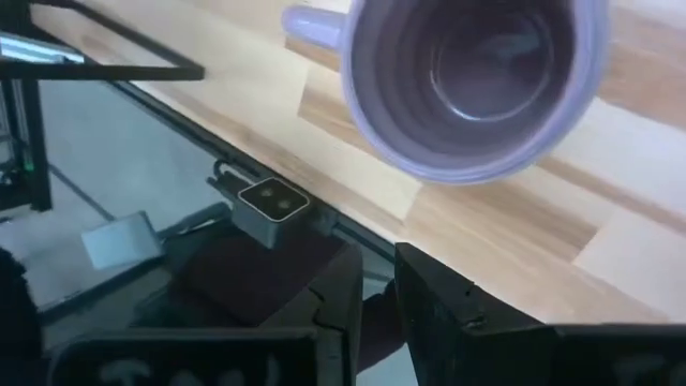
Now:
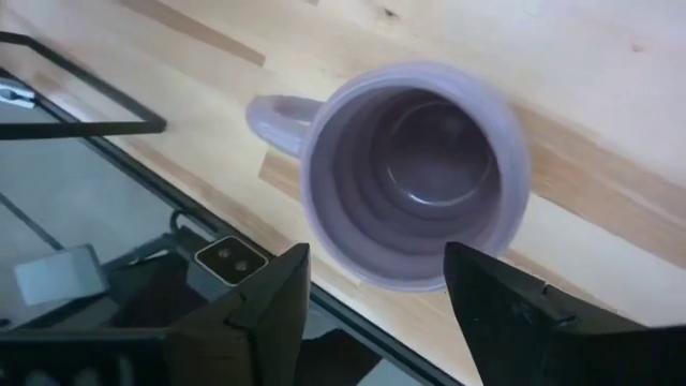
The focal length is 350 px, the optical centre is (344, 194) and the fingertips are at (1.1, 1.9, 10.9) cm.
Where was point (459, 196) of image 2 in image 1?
[505, 112]
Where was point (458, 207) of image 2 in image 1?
[501, 123]
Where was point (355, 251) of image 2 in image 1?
[405, 147]
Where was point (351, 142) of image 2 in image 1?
[394, 37]
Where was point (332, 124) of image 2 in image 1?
[372, 11]
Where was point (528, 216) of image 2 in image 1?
[585, 123]
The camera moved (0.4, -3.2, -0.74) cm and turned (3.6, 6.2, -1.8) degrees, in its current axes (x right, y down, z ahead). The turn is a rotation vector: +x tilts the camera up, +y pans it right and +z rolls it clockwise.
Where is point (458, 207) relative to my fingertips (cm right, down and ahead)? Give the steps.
Same point in image 1: (501, 123)
Lens distortion: small
Without the rotation = (501, 123) rotated by (-3.6, -6.2, 1.8) degrees = (458, 152)
Shift in y = 152 − 207 = -55 px
Pixels from centre = 152 − 194 = -42 px
Depth = (focal length × move down − pixels from centre × move ahead) ÷ shift = (350 × (-3.2) − (-42) × (-0.74)) ÷ (-55) = (-1120 − 31.08) ÷ (-55) = -1151.08 ÷ (-55) = 20.9 cm
Right of the camera = (x − centre x) × depth ÷ focal length = (458 − 344) × 20.9 ÷ 350 = 6.8 cm
Down from the camera = (y − centre y) × depth ÷ focal length = (207 − 194) × 20.9 ÷ 350 = 0.8 cm
From the fingertips = (right, down, depth) − fingertips = (6.8, 0.8, 20.9) − (1.1, 1.9, 10.9) = (5.7, -1.1, 10.0) cm
Would the fingertips close on that exact spot? no
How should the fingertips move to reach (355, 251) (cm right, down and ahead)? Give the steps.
Same point in image 1: (405, 147)
Lens distortion: small
Without the rotation = (405, 147) rotated by (-3.6, -6.2, 1.8) degrees = (367, 171)
Shift in y = 171 − 251 = -80 px
Pixels from centre = 171 − 194 = -23 px
Depth = (focal length × move down − pixels from centre × move ahead) ÷ shift = (350 × (-3.2) − (-23) × (-0.74)) ÷ (-80) = (-1120 − 17.02) ÷ (-80) = -1137.02 ÷ (-80) = 14.2 cm
Right of the camera = (x − centre x) × depth ÷ focal length = (355 − 344) × 14.2 ÷ 350 = 0.4 cm
Down from the camera = (y − centre y) × depth ÷ focal length = (251 − 194) × 14.2 ÷ 350 = 2.3 cm
From the fingertips = (right, down, depth) − fingertips = (0.4, 2.3, 14.2) − (1.1, 1.9, 10.9) = (-0.7, 0.4, 3.3) cm
Would the fingertips close on that exact spot? no
